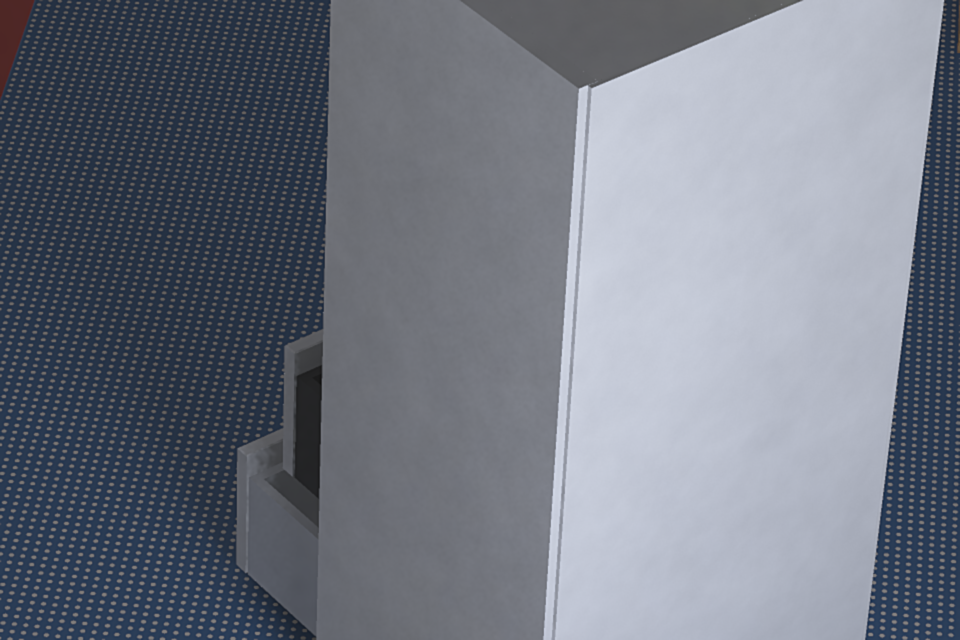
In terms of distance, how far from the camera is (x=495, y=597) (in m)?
2.991

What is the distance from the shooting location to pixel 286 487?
129.61 inches

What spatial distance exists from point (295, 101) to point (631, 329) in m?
1.064

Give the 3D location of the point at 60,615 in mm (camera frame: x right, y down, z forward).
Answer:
(-314, 221, 3305)

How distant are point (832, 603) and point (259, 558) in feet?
1.456

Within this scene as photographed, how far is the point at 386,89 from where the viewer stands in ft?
9.414

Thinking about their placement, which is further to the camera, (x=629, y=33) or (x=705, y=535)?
(x=705, y=535)

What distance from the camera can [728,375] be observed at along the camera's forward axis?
2.932 metres

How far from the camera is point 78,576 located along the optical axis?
10.960ft

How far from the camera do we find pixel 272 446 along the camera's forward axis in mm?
3270

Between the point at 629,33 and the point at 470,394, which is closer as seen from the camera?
the point at 629,33

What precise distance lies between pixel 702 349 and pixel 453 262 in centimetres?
17.4

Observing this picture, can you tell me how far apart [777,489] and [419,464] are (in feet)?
0.814

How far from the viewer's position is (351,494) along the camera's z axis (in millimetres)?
3103

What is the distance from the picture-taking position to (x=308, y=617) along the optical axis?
10.743 ft

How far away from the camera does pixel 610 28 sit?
8.998 feet

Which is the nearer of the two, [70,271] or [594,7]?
[594,7]

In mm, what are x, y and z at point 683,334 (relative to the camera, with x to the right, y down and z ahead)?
(133, 9, 2877)

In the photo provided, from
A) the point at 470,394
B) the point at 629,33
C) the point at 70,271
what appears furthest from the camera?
the point at 70,271

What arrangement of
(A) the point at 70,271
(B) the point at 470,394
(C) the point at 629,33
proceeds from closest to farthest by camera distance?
(C) the point at 629,33
(B) the point at 470,394
(A) the point at 70,271

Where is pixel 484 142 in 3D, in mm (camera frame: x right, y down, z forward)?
(3, -112, 2796)

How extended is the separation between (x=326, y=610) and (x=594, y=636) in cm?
28.0

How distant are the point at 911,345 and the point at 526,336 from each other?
836 millimetres
